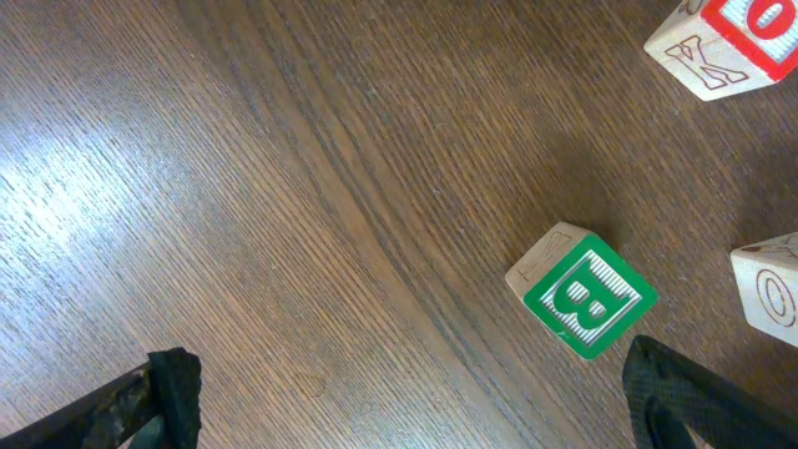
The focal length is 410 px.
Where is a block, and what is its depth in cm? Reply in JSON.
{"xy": [571, 280], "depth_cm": 12.6}
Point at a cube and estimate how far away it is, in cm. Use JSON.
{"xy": [763, 261], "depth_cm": 13.5}
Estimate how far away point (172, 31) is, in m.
0.155
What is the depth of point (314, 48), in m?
0.152
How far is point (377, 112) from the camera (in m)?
0.154
